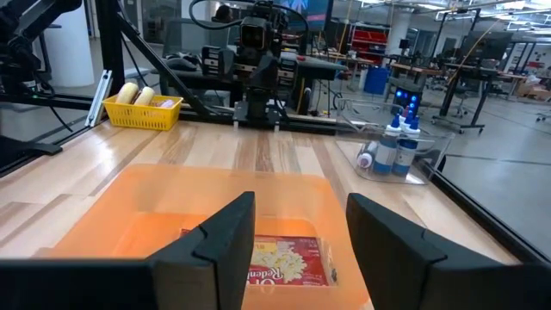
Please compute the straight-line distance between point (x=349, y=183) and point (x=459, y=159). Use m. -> About 3.55 metres.
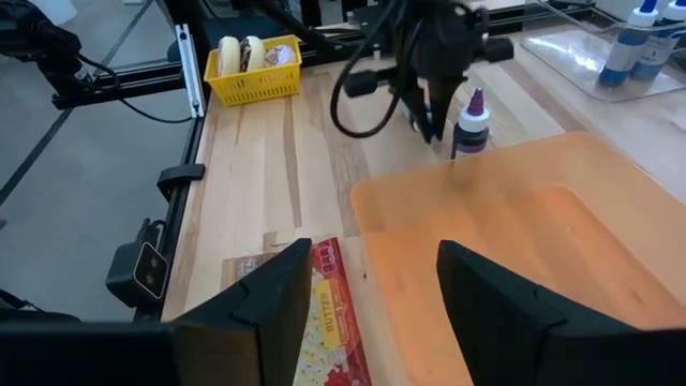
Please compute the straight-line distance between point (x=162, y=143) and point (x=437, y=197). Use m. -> About 2.08 metres.
